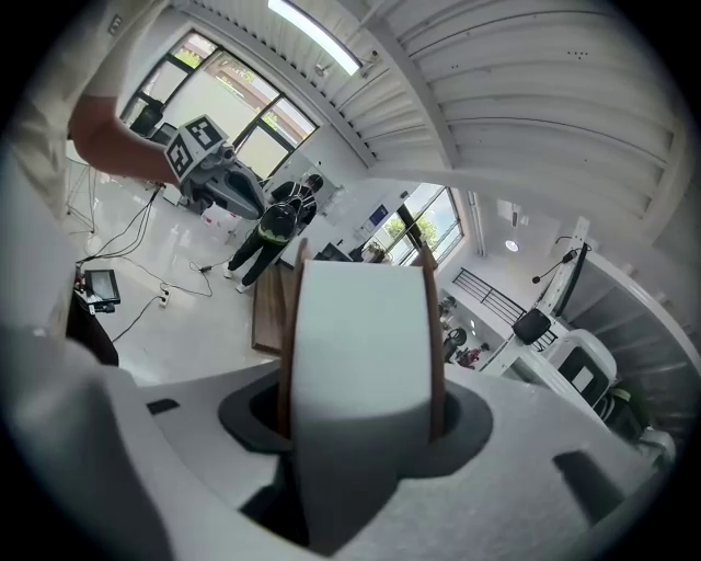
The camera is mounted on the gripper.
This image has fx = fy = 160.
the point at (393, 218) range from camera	4.14 metres.
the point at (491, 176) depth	1.11 metres.
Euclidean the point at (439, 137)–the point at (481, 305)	5.71 metres.
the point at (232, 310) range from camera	1.54 metres.
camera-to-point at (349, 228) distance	3.51 metres.
